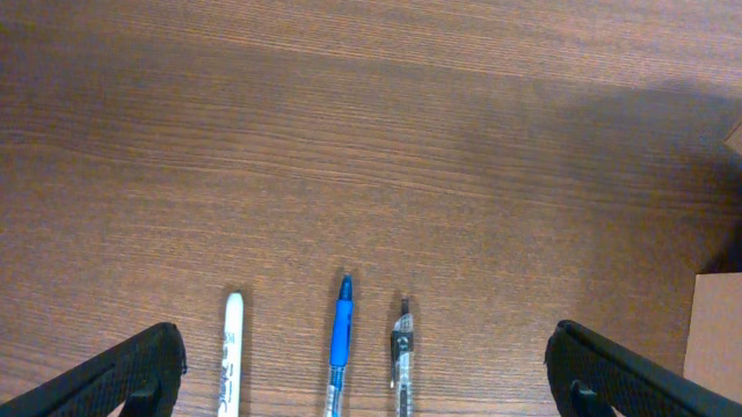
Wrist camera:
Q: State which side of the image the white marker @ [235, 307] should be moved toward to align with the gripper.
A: right
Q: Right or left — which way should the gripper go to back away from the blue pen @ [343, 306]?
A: right
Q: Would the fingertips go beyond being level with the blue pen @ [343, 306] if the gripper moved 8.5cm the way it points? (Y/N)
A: N
